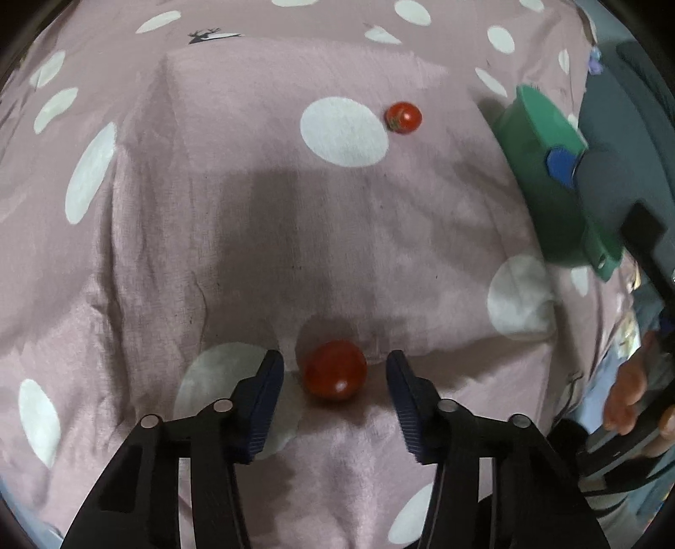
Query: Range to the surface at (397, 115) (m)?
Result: 0.161 m
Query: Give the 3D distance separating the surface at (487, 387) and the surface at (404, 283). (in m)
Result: 0.081 m
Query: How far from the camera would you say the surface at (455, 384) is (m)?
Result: 0.116 m
